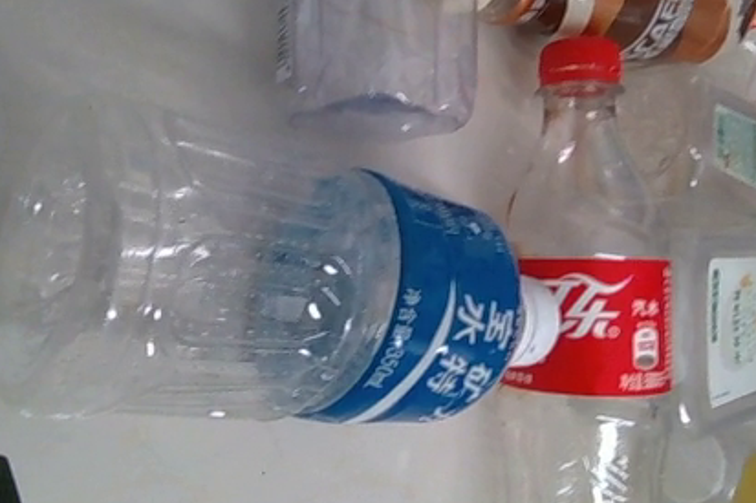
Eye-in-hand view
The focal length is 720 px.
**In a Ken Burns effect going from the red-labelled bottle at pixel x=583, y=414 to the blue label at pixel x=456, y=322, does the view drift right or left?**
left

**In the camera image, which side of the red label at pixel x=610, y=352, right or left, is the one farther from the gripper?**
right

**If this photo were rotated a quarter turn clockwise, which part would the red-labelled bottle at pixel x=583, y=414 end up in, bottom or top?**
bottom

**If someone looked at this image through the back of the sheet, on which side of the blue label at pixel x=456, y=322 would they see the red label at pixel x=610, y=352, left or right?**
left

